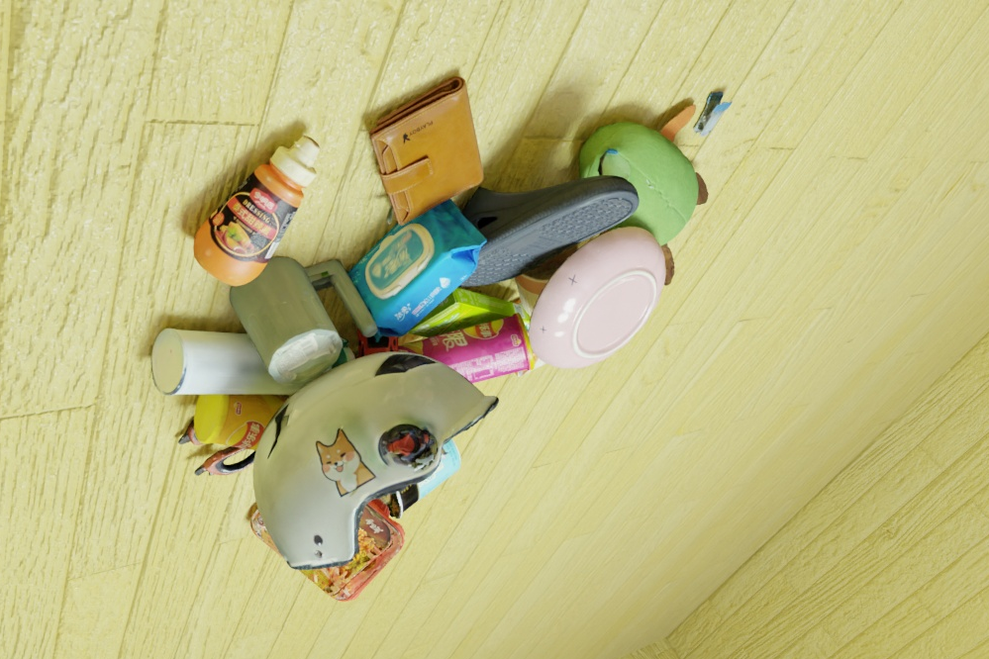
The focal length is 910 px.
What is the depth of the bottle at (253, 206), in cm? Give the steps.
Edge pixels: (319, 147), (202, 267)
True size across the view ≈ 15.0 cm
Apparent size = sqrt((319 - 202)^2 + (267 - 147)^2) = 168 px
Depth = focal length * true size / apparent size = 910 * 15.0 / 168 = 81.2 cm
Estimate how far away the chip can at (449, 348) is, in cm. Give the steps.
Edge pixels: (360, 355), (526, 331)
True size across the view ≈ 20.2 cm
Apparent size = sqrt((526 - 360)^2 + (355 - 331)^2) = 168 px
Depth = focal length * true size / apparent size = 910 * 20.2 / 168 = 109.4 cm
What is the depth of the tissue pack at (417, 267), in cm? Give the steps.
Edge pixels: (369, 312), (470, 221)
True size across the view ≈ 14.2 cm
Apparent size = sqrt((470 - 369)^2 + (312 - 221)^2) = 136 px
Depth = focal length * true size / apparent size = 910 * 14.2 / 136 = 95.0 cm
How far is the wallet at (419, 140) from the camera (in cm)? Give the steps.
Edge pixels: (461, 77), (399, 224)
True size across the view ≈ 15.5 cm
Apparent size = sqrt((461 - 399)^2 + (224 - 77)^2) = 160 px
Depth = focal length * true size / apparent size = 910 * 15.5 / 160 = 88.2 cm
